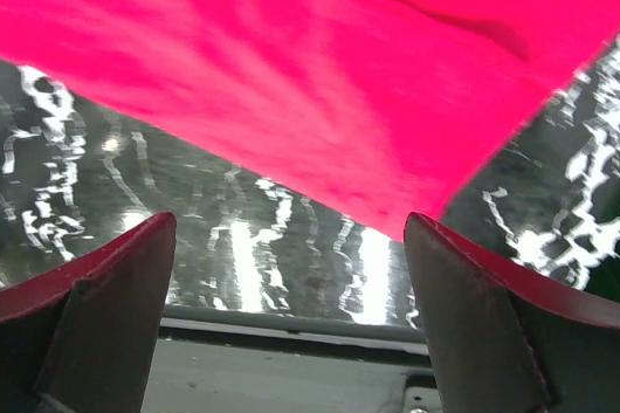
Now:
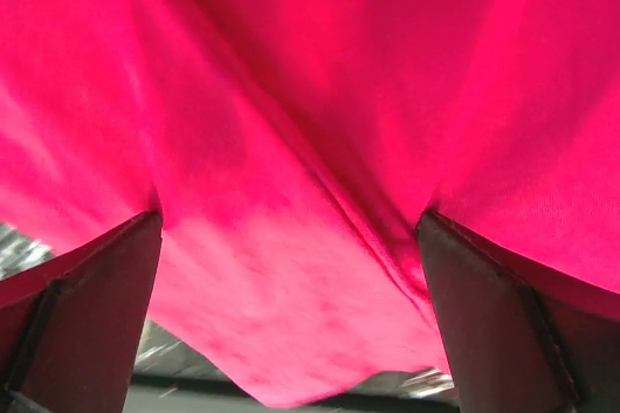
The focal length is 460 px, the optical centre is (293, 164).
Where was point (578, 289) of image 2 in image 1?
on the gripper
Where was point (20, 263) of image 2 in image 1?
[64, 186]
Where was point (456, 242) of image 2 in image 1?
on the gripper
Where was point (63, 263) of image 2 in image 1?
on the gripper
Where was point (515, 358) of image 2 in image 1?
on the gripper
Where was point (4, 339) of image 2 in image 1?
on the gripper
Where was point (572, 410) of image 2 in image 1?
on the gripper
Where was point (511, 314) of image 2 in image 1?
on the gripper
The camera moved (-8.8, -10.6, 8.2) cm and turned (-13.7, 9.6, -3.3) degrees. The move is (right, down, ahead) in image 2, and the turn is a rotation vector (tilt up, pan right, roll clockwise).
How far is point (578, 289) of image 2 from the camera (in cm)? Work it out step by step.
In image 1: it moves with the camera, so can't triangulate
Depth by eye ≈ 8.4 cm
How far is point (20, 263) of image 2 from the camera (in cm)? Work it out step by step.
In image 1: (64, 186)
Lens distortion: small
Without the rotation = (64, 186) rotated by (13.7, -9.6, 3.3) degrees = (-47, 53)
Parallax in y = 53 − 263 = -210 px
Pixels from centre = 53 − 164 = -111 px
Depth = (focal length × move down − pixels from centre × move ahead) ÷ parallax = (460 × (-10.6) − (-111) × 8.2) ÷ (-210) = (-4876 − (-910.2)) ÷ (-210) = -3965.8 ÷ (-210) = 18.9 cm
